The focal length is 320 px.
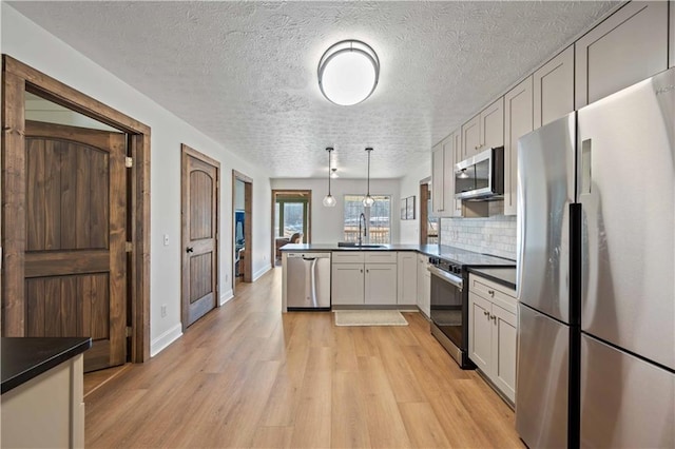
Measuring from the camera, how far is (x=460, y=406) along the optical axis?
2160mm

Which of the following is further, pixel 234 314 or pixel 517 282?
pixel 234 314

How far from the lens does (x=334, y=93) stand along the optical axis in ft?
6.67

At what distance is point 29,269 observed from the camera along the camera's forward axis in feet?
7.42

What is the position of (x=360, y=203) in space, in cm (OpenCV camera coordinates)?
(58, -53, 812)

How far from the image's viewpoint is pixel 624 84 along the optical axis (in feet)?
5.14

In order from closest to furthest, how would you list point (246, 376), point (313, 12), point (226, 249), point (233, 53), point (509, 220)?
point (313, 12) < point (233, 53) < point (246, 376) < point (509, 220) < point (226, 249)

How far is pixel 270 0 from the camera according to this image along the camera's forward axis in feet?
5.15

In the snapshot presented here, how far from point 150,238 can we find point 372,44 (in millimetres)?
2482

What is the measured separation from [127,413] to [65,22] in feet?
7.82

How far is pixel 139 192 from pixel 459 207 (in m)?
3.25

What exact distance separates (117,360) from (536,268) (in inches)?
128

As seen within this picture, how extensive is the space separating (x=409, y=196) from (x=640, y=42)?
5.40 m

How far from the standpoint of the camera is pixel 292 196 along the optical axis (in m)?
11.1

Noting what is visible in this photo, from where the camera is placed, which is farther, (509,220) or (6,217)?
(509,220)

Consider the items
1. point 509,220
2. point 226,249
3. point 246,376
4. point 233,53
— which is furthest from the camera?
point 226,249

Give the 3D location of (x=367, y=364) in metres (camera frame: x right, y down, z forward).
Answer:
(0.26, 1.23, 2.79)

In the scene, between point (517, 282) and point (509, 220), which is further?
point (509, 220)

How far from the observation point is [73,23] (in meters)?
1.78

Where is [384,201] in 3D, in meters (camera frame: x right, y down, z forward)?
(1.20, -0.58, 8.09)

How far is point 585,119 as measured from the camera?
1.31 m

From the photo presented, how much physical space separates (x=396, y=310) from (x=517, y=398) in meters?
2.68

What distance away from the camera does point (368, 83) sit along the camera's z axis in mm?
1994
